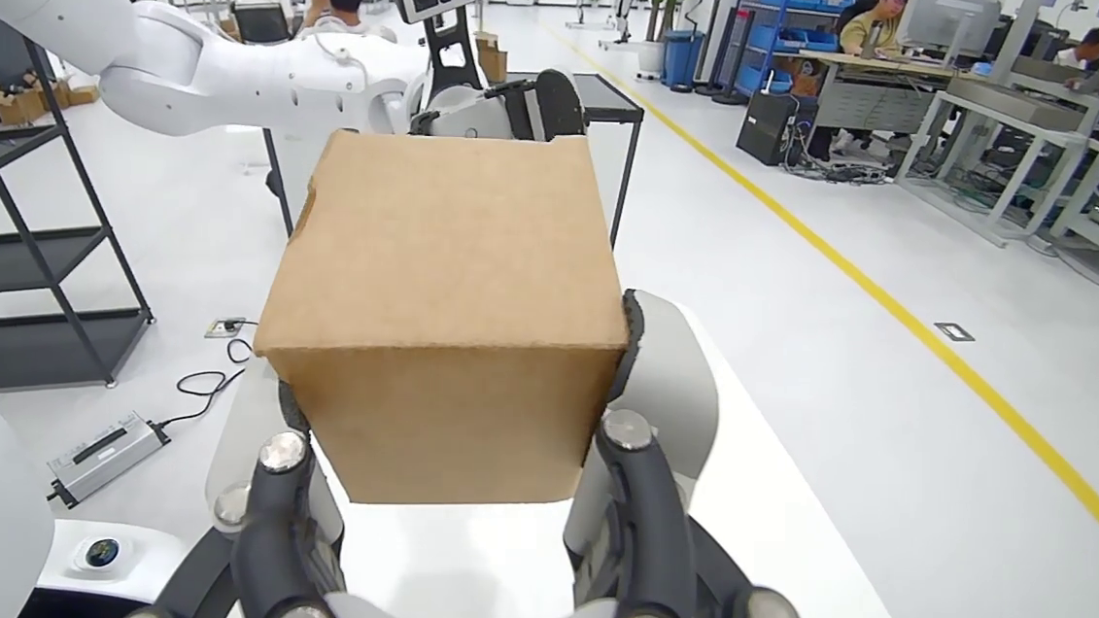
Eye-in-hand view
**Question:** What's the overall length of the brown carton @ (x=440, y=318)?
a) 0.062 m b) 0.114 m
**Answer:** b

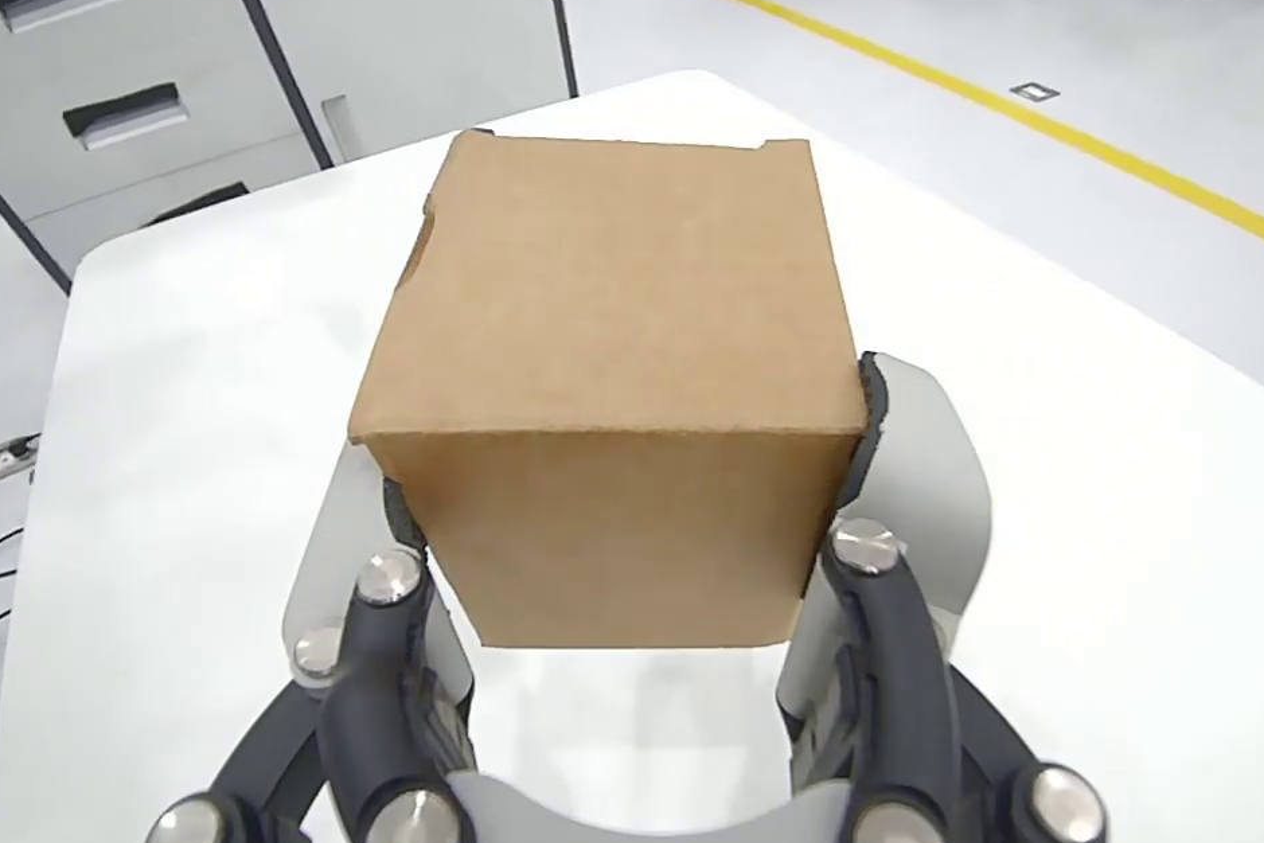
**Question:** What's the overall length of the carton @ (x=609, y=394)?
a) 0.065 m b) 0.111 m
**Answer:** b

